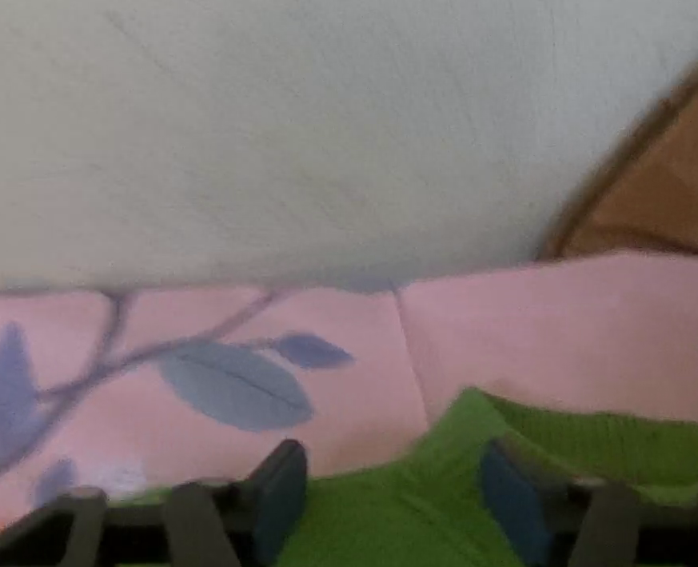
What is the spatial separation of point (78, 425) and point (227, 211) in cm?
9.1

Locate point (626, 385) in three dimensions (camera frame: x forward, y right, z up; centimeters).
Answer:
(19.6, 10.1, -3.7)

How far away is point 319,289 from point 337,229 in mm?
24

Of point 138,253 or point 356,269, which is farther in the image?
point 356,269

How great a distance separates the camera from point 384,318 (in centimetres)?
21.9

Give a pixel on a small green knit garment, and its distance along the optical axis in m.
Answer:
(430, 534), 0.145 m

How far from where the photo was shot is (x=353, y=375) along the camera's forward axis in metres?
0.20

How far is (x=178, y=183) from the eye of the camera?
19.8 centimetres

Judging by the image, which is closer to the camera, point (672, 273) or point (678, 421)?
point (678, 421)

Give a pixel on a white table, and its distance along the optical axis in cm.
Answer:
[230,46], 16.8 cm

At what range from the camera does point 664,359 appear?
0.679 feet

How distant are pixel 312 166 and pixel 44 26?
0.10 metres

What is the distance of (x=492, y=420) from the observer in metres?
0.15

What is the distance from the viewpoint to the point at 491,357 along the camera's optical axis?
0.672 feet

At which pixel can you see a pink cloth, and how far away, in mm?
[70, 374], 183 mm

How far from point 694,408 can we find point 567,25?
14.9 cm

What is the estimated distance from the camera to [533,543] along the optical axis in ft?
0.31

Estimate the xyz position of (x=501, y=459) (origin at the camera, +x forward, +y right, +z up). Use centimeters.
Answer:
(11.9, 3.2, -3.8)

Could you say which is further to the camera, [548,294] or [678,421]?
[548,294]

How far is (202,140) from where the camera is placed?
0.618 feet
